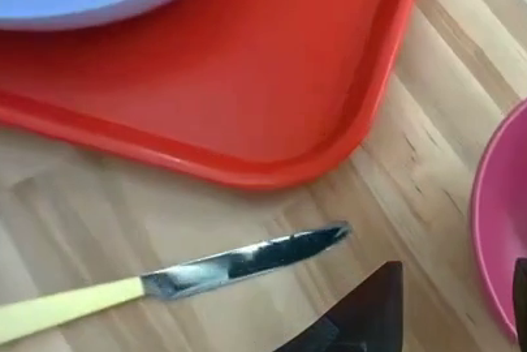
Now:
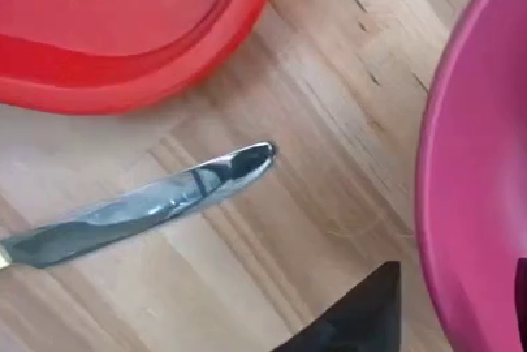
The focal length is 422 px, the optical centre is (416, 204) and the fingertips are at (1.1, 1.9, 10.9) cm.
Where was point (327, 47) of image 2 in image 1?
[390, 169]
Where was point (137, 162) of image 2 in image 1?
[254, 229]
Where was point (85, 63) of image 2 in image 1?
[239, 163]
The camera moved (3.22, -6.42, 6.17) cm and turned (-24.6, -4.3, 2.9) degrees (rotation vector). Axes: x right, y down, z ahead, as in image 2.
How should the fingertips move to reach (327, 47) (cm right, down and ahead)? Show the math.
In image 1: (390, 169)
Lens distortion: small
Without the rotation = (390, 169) rotated by (24.6, 4.3, -2.9) degrees = (414, -32)
Shift in x = 414 − 327 = 87 px
Pixels from centre = 414 − 416 = -2 px
Depth = (focal length × move right − pixels from centre × move ahead) ÷ shift = (422 × 3.22 − (-2) × 6.17) ÷ 87 = (1358.84 − (-12.34)) ÷ 87 = 1371.18 ÷ 87 = 15.8 cm
Right of the camera = (x − centre x) × depth ÷ focal length = (327 − 416) × 15.8 ÷ 422 = -3.3 cm
Down from the camera = (y − centre y) × depth ÷ focal length = (47 − 204) × 15.8 ÷ 422 = -5.9 cm
Offset = (right, down, depth) − fingertips = (-3.3, -5.9, 15.8) − (1.1, 1.9, 10.9) = (-4.4, -7.8, 4.9) cm
Would closing now pinch that exact spot? no
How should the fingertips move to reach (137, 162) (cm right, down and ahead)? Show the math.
In image 1: (254, 229)
Lens distortion: small
Without the rotation = (254, 229) rotated by (24.6, 4.3, -2.9) degrees = (277, 50)
Shift in x = 277 − 137 = 140 px
Pixels from centre = 277 − 416 = -139 px
Depth = (focal length × move right − pixels from centre × move ahead) ÷ shift = (422 × 3.22 − (-139) × 6.17) ÷ 140 = (1358.84 − (-857.63)) ÷ 140 = 2216.47 ÷ 140 = 15.8 cm
Right of the camera ≈ -10.6 cm
Down from the camera ≈ -1.6 cm
Offset = (right, down, depth) − fingertips = (-10.6, -1.6, 15.8) − (1.1, 1.9, 10.9) = (-11.7, -3.5, 4.9) cm
Would closing now pinch that exact spot? no
